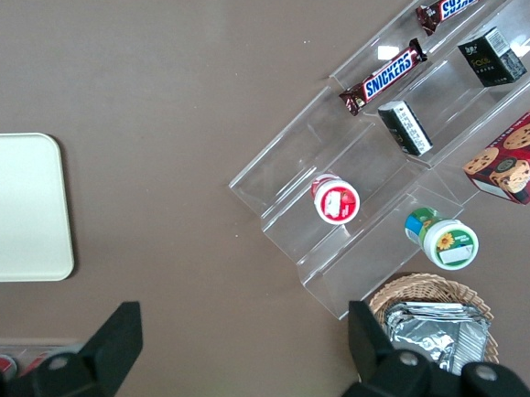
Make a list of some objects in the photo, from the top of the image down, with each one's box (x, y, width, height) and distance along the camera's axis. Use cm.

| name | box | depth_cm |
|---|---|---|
| brown chocolate bar | [340, 38, 87, 78] | 50.3 |
| clear plastic bin | [230, 87, 143, 128] | 59.5 |
| small black box | [378, 101, 55, 55] | 41.8 |
| clear plastic bin | [262, 124, 163, 138] | 60.3 |
| clear plastic bin | [297, 171, 166, 147] | 53.5 |
| white red-labeled jar | [311, 173, 50, 52] | 41.3 |
| white green-lidded jar | [406, 208, 73, 62] | 37.0 |
| round wicker basket | [370, 274, 129, 89] | 61.7 |

